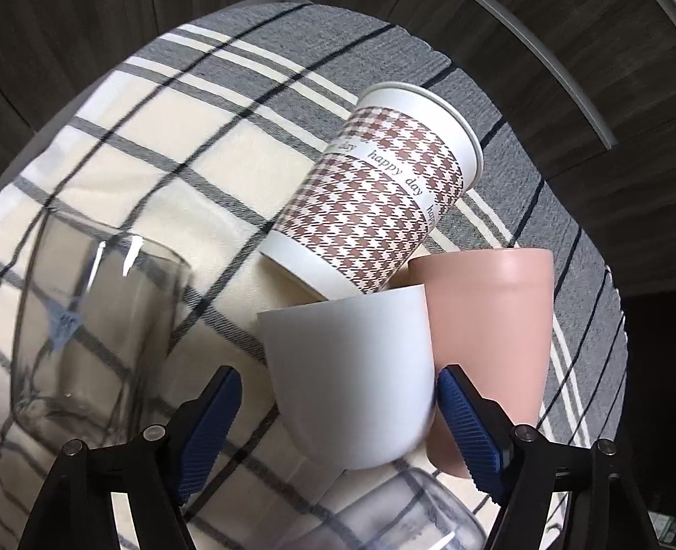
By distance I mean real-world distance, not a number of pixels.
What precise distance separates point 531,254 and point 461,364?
5.2cm

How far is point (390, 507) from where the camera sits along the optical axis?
147 mm

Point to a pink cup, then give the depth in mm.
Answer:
[490,344], 108 mm

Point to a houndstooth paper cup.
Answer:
(379, 203)

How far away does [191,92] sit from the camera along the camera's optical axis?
0.156m

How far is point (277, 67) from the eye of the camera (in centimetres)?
17.4

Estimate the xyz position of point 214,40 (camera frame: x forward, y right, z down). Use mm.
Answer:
(166, -89, -172)

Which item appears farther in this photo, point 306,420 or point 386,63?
point 386,63

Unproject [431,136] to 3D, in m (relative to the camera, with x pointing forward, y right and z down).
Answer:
(0.111, 0.037, -0.055)

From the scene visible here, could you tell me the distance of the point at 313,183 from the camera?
0.385 feet

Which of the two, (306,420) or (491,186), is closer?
(306,420)

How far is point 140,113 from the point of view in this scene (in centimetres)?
14.5

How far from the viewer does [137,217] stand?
0.454 ft

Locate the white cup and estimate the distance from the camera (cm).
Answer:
(348, 375), 9.3 cm

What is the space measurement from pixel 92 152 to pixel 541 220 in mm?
323

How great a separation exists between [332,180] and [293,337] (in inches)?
2.32

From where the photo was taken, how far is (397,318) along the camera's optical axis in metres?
0.096

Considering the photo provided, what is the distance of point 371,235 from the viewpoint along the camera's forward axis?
11.3 cm

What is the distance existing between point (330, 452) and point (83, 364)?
5.14 inches
